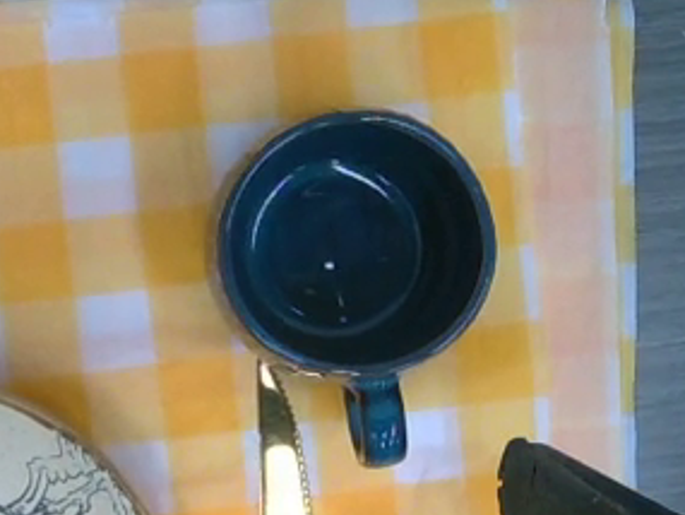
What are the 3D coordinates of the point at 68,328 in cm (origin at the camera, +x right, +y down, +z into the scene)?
(-9.3, 2.4, 31.2)

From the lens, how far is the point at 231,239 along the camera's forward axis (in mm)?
268

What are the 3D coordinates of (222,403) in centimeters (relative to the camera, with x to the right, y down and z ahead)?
(-4.1, 5.0, 31.8)

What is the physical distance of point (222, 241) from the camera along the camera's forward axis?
262 millimetres

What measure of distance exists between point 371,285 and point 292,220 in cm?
3.5

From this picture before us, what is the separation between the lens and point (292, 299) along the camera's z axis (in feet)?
1.053

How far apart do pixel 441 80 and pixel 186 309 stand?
11.6 centimetres

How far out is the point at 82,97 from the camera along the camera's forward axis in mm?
315

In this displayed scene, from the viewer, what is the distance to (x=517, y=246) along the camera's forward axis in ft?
1.084

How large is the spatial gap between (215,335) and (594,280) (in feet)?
0.431

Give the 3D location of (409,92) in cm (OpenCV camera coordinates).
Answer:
(2.2, -5.5, 32.8)

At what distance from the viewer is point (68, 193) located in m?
0.314

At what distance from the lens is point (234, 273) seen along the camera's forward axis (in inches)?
10.45

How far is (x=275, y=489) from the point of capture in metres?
0.319

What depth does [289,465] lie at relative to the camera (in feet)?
1.051

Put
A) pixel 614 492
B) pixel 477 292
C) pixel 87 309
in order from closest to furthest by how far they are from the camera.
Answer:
pixel 614 492
pixel 477 292
pixel 87 309

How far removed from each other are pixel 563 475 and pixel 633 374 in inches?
8.88

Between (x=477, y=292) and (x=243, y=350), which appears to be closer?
(x=477, y=292)

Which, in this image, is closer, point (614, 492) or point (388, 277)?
point (614, 492)

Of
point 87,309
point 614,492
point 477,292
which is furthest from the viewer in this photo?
point 87,309

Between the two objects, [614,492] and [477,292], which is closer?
[614,492]

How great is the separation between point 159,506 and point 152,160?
0.118 m
